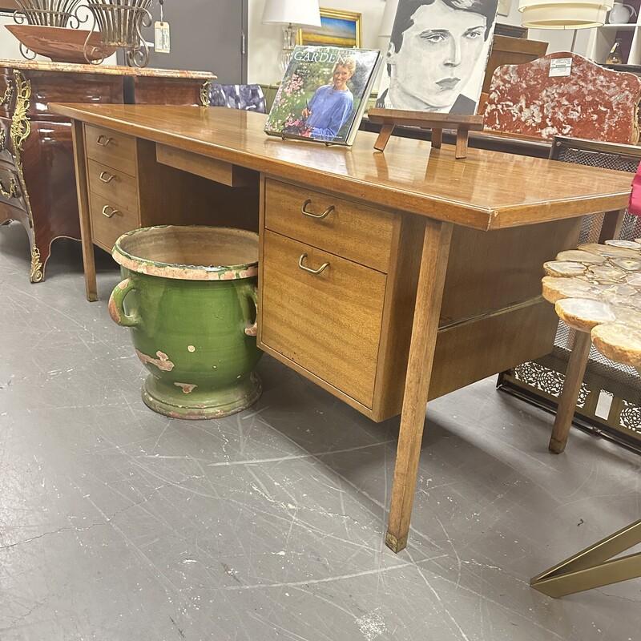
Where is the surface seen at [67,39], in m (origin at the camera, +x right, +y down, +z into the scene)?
(-1.14, -1.27, 2.70)

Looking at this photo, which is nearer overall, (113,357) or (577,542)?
(577,542)

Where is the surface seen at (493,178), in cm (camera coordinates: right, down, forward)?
(34, -28, 119)

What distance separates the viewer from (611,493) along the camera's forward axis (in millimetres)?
1499

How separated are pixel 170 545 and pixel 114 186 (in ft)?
4.34

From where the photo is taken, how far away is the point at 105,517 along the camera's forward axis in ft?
4.30

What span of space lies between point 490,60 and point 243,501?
4.91 m

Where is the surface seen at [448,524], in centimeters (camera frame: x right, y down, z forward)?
(29, 46, 136)

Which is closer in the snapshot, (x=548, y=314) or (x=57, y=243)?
(x=548, y=314)

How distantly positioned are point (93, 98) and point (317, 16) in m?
2.34

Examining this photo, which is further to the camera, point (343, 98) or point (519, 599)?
point (343, 98)

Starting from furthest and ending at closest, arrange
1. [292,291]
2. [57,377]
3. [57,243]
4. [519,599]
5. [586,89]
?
[57,243]
[586,89]
[57,377]
[292,291]
[519,599]

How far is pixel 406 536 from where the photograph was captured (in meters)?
1.28

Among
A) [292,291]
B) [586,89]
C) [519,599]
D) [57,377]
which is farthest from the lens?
[586,89]

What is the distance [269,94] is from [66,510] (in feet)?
13.1

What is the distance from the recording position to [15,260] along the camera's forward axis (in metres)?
3.00

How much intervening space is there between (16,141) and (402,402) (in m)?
2.14

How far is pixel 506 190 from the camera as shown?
1.05 m

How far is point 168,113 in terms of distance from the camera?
2096 mm

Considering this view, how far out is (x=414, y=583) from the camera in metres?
1.19

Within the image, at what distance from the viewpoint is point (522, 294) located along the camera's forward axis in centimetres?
144

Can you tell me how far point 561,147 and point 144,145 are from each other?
127 centimetres

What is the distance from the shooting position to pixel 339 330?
125cm
